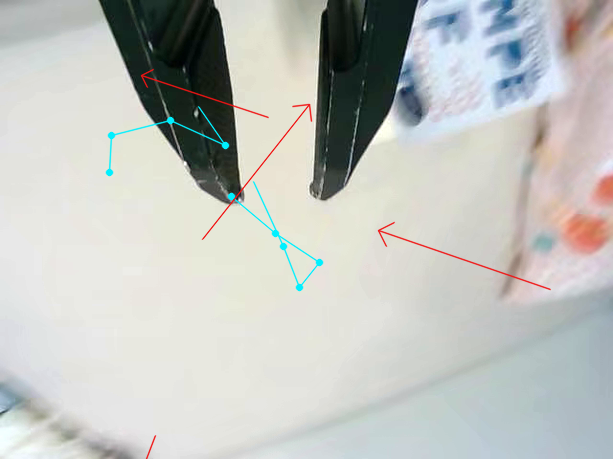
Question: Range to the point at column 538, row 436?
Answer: Approx. 80.0cm.

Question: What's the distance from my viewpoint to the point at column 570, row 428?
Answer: Approx. 80.1cm.

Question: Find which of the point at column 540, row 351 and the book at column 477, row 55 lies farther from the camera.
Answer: The point at column 540, row 351.

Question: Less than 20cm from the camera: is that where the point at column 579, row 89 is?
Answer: No.

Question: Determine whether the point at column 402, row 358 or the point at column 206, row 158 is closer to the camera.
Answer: The point at column 206, row 158.

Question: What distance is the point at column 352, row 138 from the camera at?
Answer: Approx. 7.9cm.

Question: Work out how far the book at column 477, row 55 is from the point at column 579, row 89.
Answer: Approx. 15.5cm.

